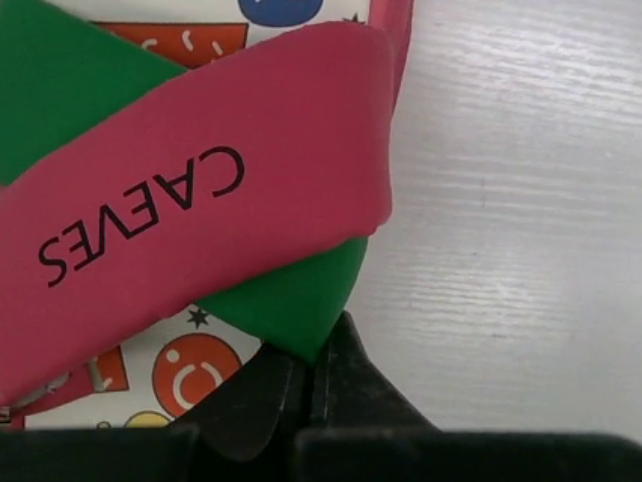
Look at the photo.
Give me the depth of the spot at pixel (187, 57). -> 5.7 inches
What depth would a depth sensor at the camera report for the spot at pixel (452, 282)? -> 7.9 inches
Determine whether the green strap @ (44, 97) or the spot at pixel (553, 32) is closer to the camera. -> The green strap @ (44, 97)
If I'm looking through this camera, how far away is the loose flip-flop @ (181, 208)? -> 4.6 inches
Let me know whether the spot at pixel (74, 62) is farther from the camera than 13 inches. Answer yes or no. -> No
